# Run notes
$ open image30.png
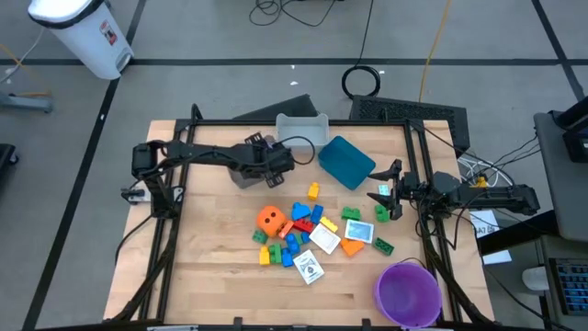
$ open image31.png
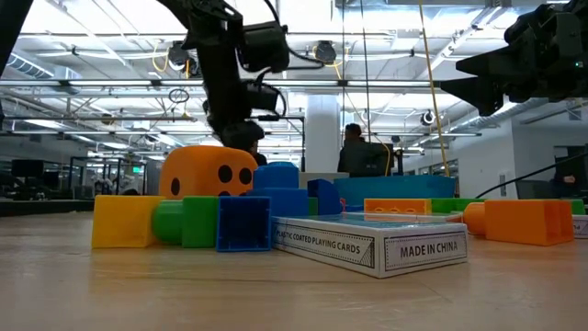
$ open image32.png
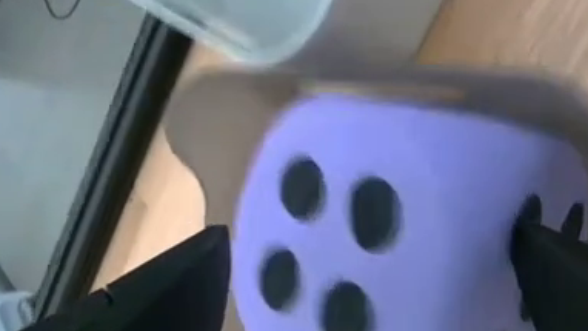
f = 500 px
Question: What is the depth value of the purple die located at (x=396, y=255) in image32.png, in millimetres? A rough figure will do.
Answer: Approximately 117 millimetres

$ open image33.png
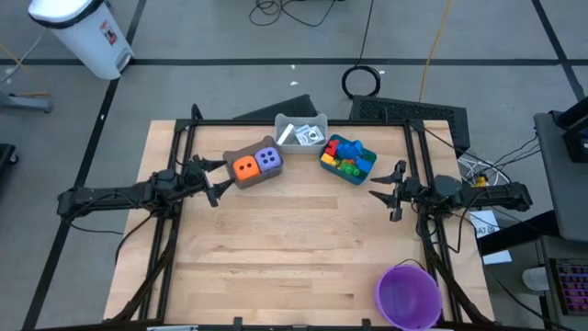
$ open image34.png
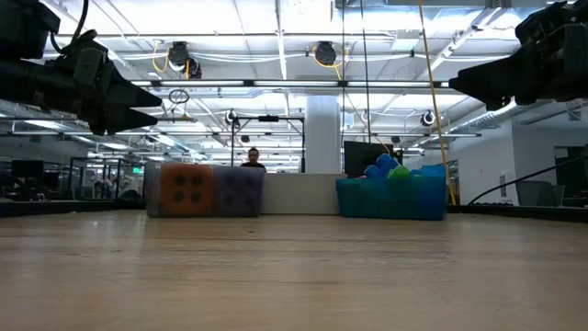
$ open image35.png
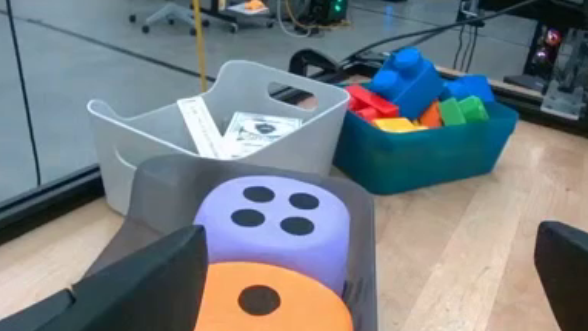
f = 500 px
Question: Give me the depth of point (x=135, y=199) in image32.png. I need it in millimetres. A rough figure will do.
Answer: Approximately 311 millimetres

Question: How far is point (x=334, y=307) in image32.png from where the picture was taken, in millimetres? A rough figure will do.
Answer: Approximately 128 millimetres

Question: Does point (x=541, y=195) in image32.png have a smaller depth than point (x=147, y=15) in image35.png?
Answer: Yes

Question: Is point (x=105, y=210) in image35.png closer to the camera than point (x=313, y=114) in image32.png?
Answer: No

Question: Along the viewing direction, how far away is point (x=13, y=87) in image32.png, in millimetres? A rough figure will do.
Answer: Approximately 2046 millimetres

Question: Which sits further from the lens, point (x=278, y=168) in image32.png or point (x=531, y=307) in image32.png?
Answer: Point (x=278, y=168) in image32.png

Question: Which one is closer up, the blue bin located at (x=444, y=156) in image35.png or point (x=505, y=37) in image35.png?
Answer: The blue bin located at (x=444, y=156) in image35.png

